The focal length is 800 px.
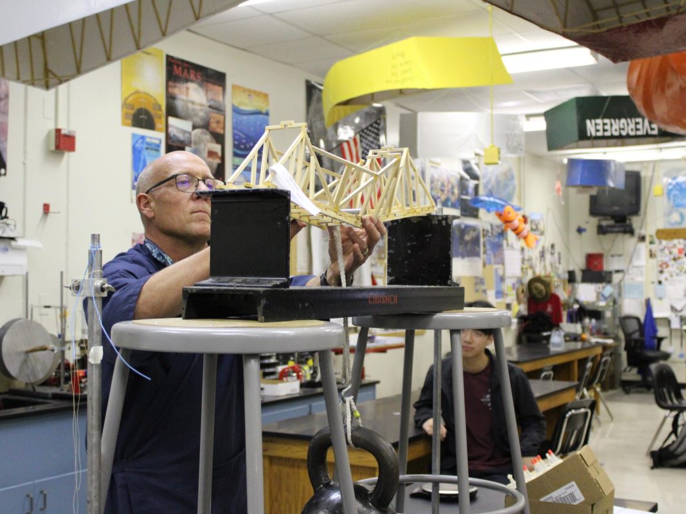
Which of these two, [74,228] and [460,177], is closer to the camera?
[74,228]

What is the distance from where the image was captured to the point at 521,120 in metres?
6.73

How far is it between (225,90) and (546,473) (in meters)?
4.51

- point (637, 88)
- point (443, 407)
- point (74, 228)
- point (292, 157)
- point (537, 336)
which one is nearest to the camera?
point (292, 157)

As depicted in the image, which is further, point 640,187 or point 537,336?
point 640,187

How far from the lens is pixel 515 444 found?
5.72 feet

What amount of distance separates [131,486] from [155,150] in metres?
4.08

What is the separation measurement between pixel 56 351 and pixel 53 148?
4.23ft

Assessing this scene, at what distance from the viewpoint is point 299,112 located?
696cm

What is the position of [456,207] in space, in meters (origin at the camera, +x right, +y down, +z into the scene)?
(1.32, -0.58, 9.31)

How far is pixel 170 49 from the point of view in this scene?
5.69 m

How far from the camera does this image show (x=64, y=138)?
485cm

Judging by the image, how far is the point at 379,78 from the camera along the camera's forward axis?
4.71 metres

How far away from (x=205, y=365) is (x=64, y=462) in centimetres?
294

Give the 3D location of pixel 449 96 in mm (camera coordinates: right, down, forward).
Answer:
(1078, -1637, 8091)

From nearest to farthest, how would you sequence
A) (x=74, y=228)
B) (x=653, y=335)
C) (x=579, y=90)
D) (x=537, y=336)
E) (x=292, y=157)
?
(x=292, y=157), (x=74, y=228), (x=579, y=90), (x=537, y=336), (x=653, y=335)

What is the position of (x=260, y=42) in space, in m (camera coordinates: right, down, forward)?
(-0.65, -1.69, 6.28)

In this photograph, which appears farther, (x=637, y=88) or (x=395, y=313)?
(x=637, y=88)

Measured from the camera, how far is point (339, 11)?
561 cm

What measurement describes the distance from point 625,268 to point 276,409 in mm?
9981

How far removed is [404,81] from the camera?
4.59 meters

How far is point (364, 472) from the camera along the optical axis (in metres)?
3.67

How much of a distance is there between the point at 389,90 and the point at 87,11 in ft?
11.1
